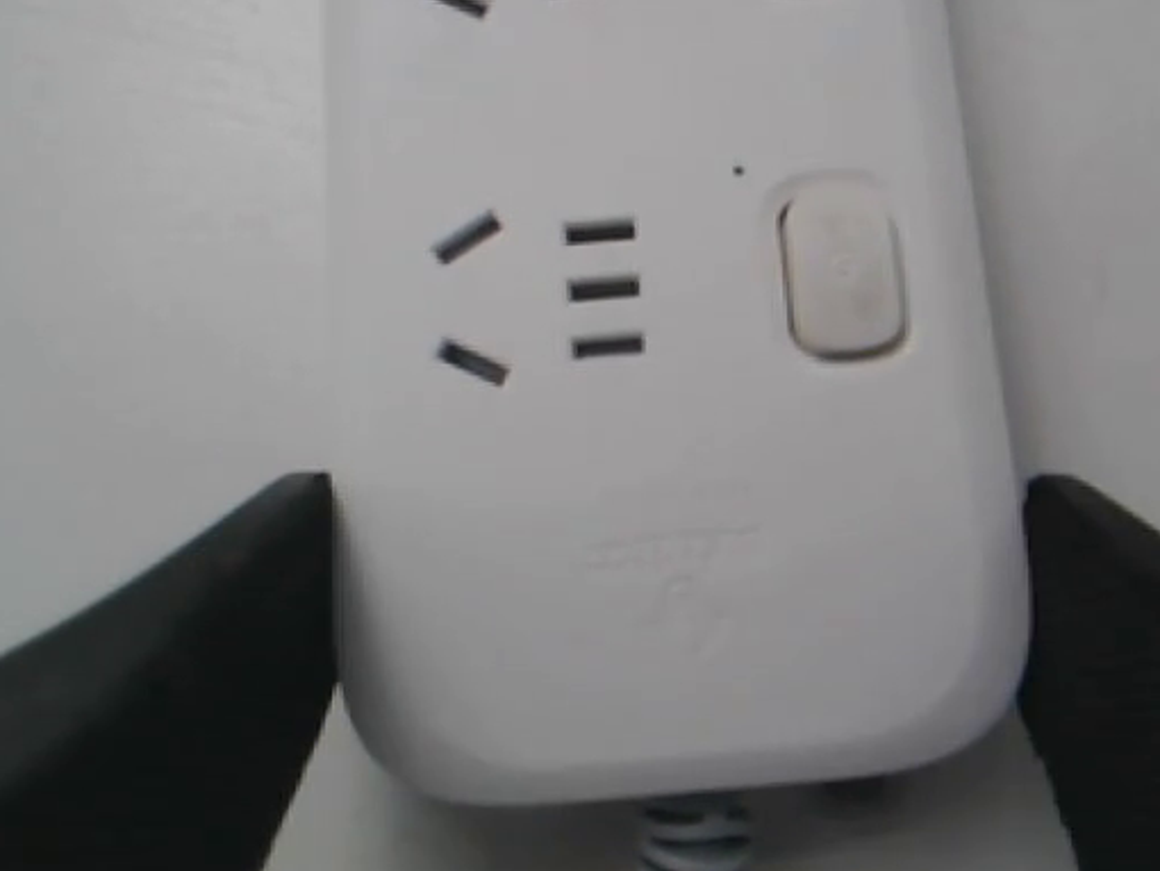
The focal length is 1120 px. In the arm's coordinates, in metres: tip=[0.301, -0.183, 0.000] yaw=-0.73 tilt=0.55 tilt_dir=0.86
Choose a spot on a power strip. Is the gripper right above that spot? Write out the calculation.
Power strip: pixel (667, 378)
Going straight down, the gripper lands at: (689, 602)
Error right in the picture ≈ -0.002 m
Error up in the picture ≈ 0.022 m
Picture right, in the arm's axes = (cos(yaw), sin(yaw)) = (cos(-0.73), sin(-0.73)) = (0.745, -0.667)
Picture up, in the arm's axes = (-sin(yaw), cos(yaw)) = (0.667, 0.745)
Move = error right * picture right + error up * picture up = -0.002 * (0.745, -0.667) + 0.022 * (0.667, 0.745) = (0.013, 0.018) m
Goal = tip + move = (0.301, -0.183) + (0.013, 0.018) = (0.314, -0.165) m
Length of the move = sqrt(0.013^2 + 0.018^2) = 0.022 m
Lined up (within 0.02 m)? 0.022 >= 0.02, so no
